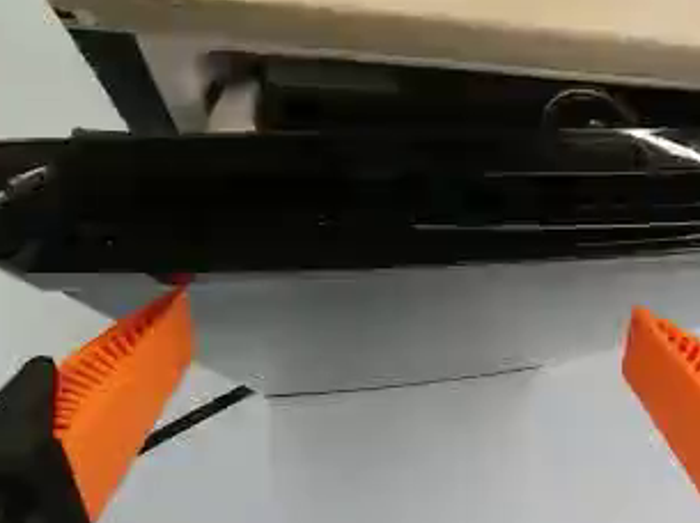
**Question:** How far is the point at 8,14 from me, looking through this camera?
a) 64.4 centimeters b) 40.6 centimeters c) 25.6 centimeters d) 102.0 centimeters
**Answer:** d

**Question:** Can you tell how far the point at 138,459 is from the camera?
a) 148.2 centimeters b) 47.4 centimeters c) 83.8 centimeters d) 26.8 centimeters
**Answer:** c

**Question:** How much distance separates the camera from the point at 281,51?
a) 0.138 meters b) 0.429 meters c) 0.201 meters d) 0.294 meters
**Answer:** c

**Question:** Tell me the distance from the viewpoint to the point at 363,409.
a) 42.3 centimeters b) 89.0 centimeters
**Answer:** b

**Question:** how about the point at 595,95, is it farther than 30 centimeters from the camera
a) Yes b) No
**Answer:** b

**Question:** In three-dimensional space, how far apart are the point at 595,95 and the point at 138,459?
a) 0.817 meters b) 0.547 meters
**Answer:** a

